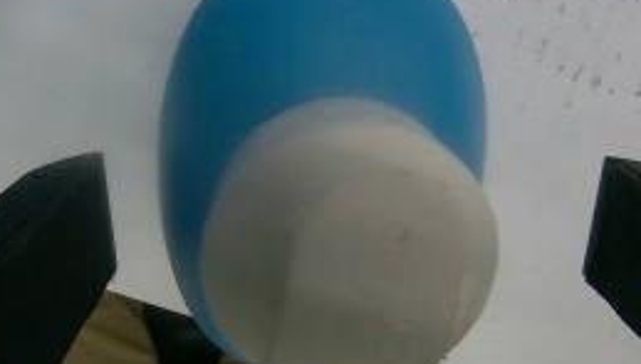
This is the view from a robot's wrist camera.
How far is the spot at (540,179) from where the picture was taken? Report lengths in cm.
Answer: The depth is 26.2 cm.
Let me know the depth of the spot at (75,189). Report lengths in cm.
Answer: It's roughly 8.1 cm from the lens.
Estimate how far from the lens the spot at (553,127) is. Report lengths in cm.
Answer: It's 25.3 cm away.
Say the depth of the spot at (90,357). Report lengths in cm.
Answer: Somewhere near 41.2 cm.
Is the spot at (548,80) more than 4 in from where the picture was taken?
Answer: yes
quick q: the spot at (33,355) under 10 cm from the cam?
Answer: yes
